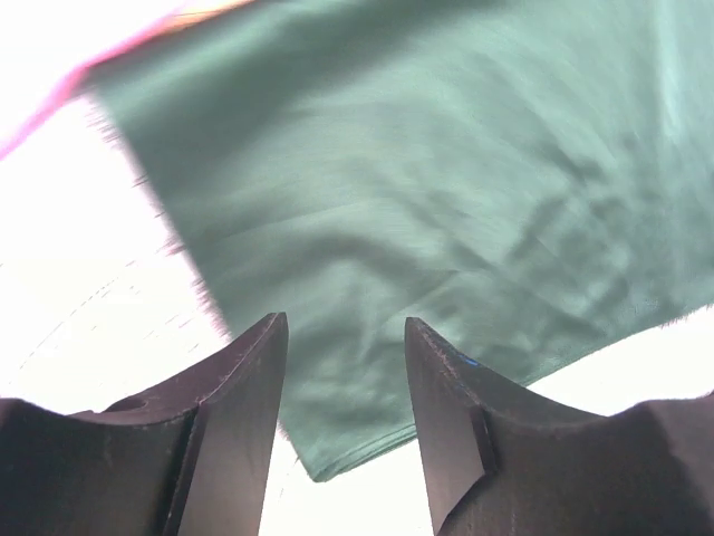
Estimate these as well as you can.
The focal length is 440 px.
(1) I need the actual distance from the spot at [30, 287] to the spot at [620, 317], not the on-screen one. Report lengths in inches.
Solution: 12.3 inches
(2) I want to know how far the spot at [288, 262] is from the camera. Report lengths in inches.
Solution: 8.2 inches
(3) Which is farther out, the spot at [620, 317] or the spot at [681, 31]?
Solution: the spot at [620, 317]
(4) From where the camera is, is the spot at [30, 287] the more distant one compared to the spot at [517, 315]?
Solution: no
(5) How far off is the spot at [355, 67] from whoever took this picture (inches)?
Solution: 7.3 inches
